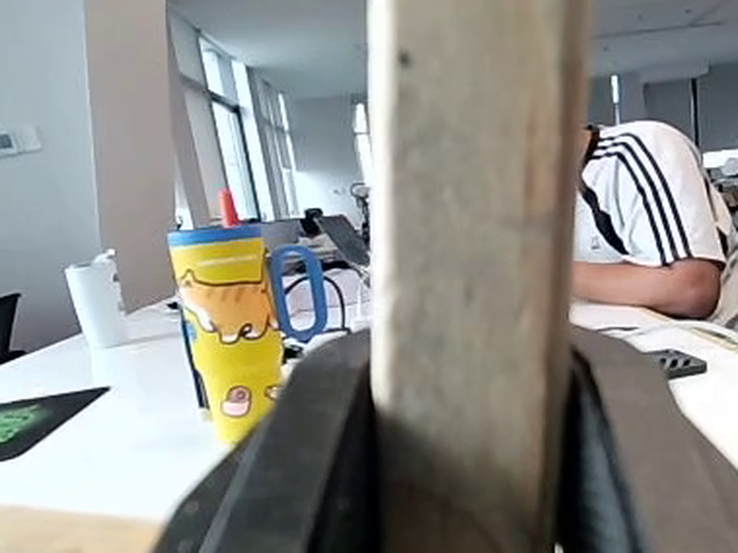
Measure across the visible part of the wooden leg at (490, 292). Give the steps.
Physical size: about 2.1 cm
Endpoints: (376, 292), (567, 292)
Size in pixels = 567 - 376 = 191 px
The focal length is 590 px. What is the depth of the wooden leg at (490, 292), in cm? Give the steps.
Depth = focal length * physical size / size in pixels = 590 * 2.1 / 191 = 6.5 cm
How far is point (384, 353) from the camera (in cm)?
6.7
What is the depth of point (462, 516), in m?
0.070
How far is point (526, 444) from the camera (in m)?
0.068
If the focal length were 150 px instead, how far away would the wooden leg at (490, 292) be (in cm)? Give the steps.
Depth = focal length * physical size / size in pixels = 150 * 2.1 / 191 = 1.6 cm
